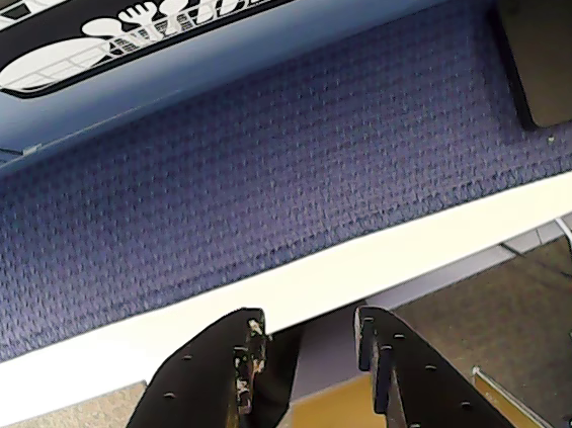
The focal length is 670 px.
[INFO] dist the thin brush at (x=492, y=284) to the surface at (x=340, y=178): not in the image
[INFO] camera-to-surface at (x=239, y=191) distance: 0.31 m
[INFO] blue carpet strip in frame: yes
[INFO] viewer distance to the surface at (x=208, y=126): 0.31 m
